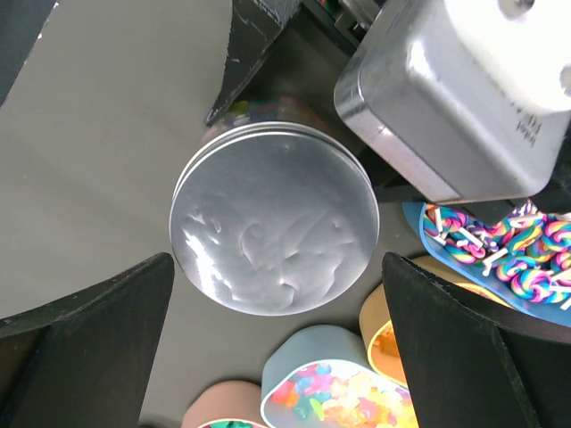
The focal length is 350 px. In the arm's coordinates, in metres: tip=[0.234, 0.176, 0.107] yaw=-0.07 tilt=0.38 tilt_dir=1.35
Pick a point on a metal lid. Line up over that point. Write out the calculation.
Metal lid: at (274, 213)
Where the gripper would land: (276, 264)
Gap right in the picture: about -0.001 m
Gap up in the picture: about 0.025 m
Picture right, in the arm's axes = (cos(yaw), sin(yaw)) = (cos(-0.07), sin(-0.07)) = (0.998, -0.070)
Picture up, in the arm's axes = (-sin(yaw), cos(yaw)) = (0.070, 0.998)
Move = gap right * picture right + gap up * picture up = -0.001 * (0.998, -0.070) + 0.025 * (0.070, 0.998) = (0.001, 0.025) m
New position = tip + move = (0.234, 0.176) + (0.001, 0.025) = (0.235, 0.201) m
Length of the move = sqrt(0.001^2 + 0.025^2) = 0.025 m
Lined up already (within 0.02 m)? 0.025 >= 0.02, so no
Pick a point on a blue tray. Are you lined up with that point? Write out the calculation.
Blue tray: at (550, 312)
Where the gripper would land: (276, 264)
Gap right in the picture: about 0.207 m
Gap up in the picture: about -0.096 m
Picture right, in the arm's axes = (cos(yaw), sin(yaw)) = (cos(-0.07), sin(-0.07)) = (0.998, -0.070)
Picture up, in the arm's axes = (-sin(yaw), cos(yaw)) = (0.070, 0.998)
Move = gap right * picture right + gap up * picture up = 0.207 * (0.998, -0.070) + (-0.096) * (0.070, 0.998) = (0.200, -0.110) m
New position = tip + move = (0.234, 0.176) + (0.200, -0.110) = (0.434, 0.066) m
Length of the move = sqrt(0.200^2 + (-0.110)^2) = 0.228 m
Lined up (within 0.02 m)? 0.228 >= 0.02, so no
